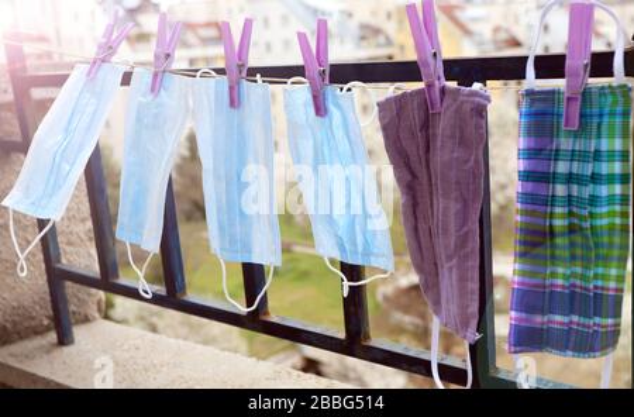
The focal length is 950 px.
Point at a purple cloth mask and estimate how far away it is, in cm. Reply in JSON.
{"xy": [441, 196], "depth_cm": 70.8}
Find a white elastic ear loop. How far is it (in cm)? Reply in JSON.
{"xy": [436, 357], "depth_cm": 78.9}
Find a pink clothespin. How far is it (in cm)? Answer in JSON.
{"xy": [317, 65], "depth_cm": 76.0}
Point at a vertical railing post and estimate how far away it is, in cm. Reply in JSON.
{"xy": [102, 217], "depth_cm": 104.4}
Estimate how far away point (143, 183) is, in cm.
86.9
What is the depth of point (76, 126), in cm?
88.2
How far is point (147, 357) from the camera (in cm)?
110.3
